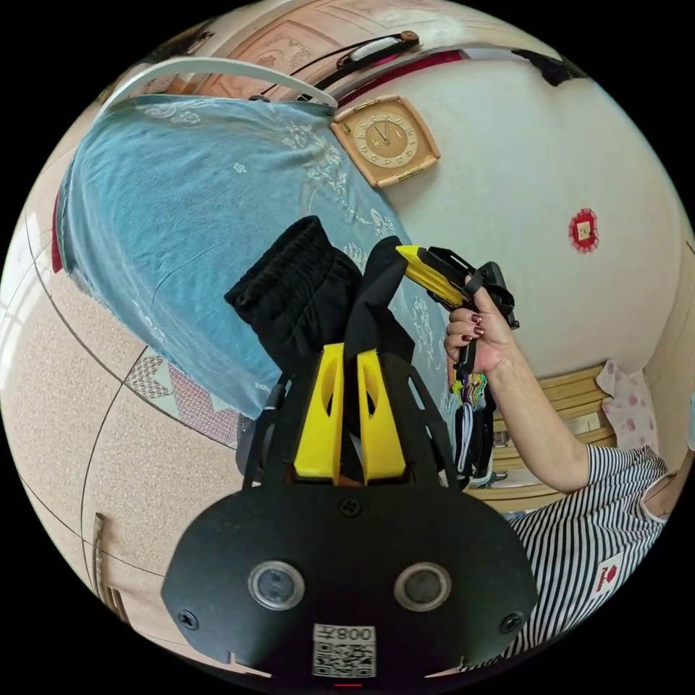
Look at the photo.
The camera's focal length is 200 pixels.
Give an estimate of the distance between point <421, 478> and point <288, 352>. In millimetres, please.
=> 195
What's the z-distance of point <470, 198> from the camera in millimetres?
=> 769
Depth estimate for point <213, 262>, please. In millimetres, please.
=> 206
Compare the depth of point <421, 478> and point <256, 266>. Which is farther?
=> point <256, 266>
